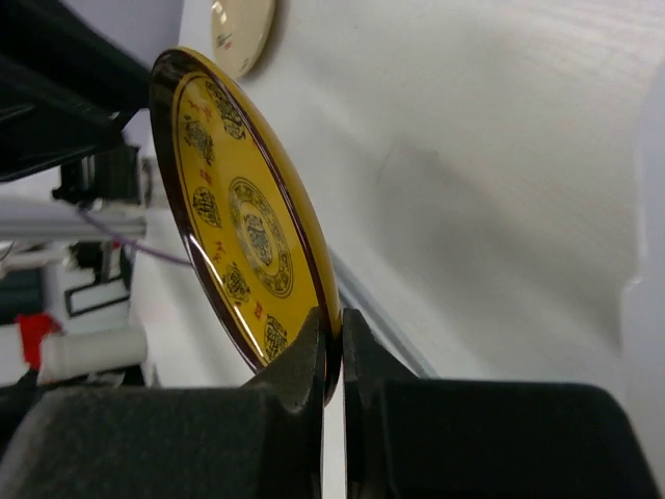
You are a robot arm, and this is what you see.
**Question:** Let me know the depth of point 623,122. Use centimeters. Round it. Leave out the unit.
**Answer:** 17

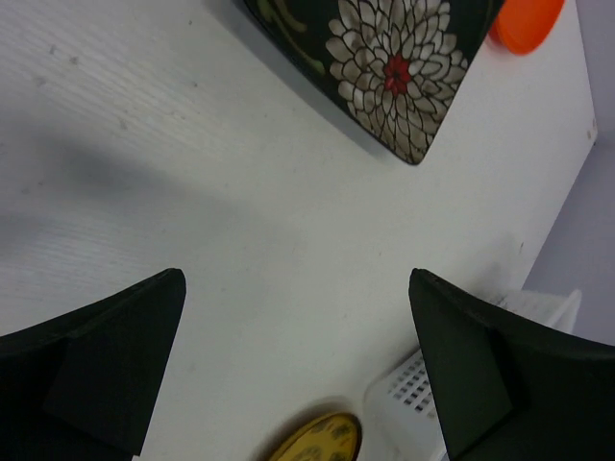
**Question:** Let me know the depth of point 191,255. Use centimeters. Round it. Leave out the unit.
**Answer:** 22

